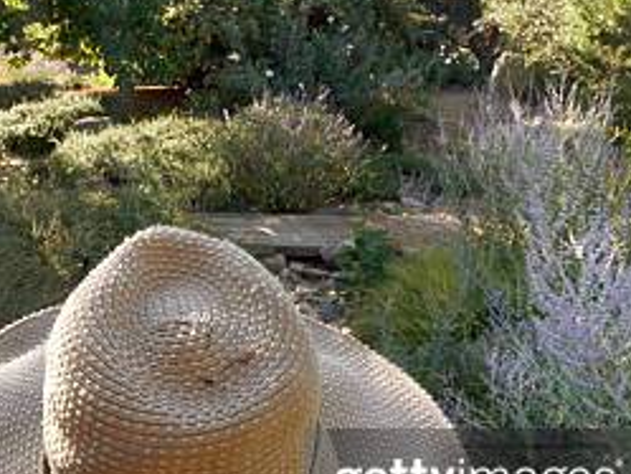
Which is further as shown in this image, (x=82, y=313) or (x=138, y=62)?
(x=138, y=62)

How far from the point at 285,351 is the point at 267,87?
11216 mm

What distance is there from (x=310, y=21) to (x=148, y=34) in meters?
5.36

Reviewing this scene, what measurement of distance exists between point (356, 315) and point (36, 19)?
4530mm

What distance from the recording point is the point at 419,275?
5235mm

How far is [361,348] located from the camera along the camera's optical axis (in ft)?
5.97

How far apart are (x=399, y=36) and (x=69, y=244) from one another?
10.6 m

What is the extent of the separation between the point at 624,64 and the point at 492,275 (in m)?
8.84

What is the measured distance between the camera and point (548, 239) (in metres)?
3.66

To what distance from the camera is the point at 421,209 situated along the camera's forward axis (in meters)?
8.62

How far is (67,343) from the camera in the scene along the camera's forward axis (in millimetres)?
1113

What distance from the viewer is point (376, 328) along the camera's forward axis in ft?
15.6

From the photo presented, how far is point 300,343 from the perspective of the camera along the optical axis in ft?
3.92

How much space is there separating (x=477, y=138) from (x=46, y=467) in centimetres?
606

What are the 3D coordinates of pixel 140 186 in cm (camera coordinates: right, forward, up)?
(-137, 753, 40)

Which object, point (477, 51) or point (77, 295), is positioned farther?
point (477, 51)

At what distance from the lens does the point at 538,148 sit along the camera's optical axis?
215 inches

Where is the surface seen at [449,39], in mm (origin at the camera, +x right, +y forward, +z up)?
(2828, 22398, 4251)

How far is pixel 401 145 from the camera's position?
11745 millimetres

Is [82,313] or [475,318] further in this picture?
[475,318]

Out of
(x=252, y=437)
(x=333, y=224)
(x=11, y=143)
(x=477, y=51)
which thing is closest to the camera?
(x=252, y=437)

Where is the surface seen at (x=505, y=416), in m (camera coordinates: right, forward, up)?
(0.63, 3.32, -0.61)

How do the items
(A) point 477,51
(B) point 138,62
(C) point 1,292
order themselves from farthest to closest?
(A) point 477,51
(B) point 138,62
(C) point 1,292
